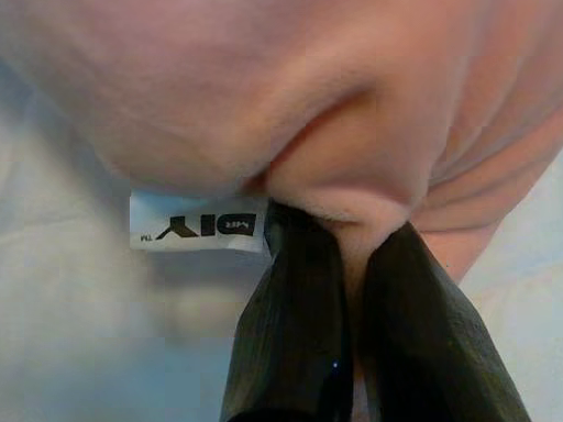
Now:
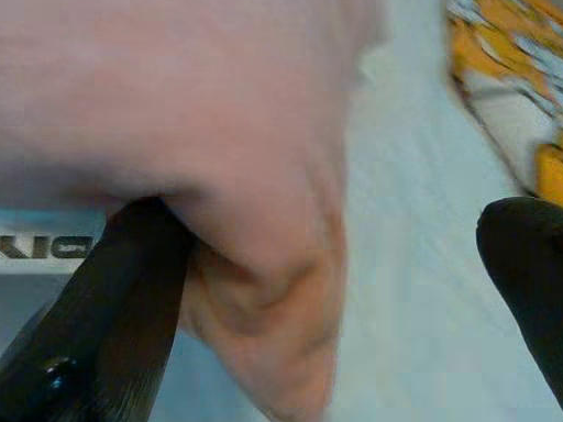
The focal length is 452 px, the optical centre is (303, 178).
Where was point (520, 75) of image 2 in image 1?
out of view
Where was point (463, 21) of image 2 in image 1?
out of view
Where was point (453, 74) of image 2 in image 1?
out of view
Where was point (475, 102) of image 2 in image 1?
out of view
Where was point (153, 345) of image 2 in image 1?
on the gripper
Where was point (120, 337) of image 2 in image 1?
on the gripper
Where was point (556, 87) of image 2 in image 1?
out of view
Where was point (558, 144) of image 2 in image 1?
out of view
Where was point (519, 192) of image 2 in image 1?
out of view
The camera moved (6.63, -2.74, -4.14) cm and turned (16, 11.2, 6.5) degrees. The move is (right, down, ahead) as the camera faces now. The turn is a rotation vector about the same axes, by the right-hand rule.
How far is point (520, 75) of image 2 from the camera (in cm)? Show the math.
In image 1: out of view, so can't triangulate
Estimated depth: about 69.9 cm
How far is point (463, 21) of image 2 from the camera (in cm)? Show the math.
In image 1: out of view, so can't triangulate
Estimated depth: about 73.6 cm
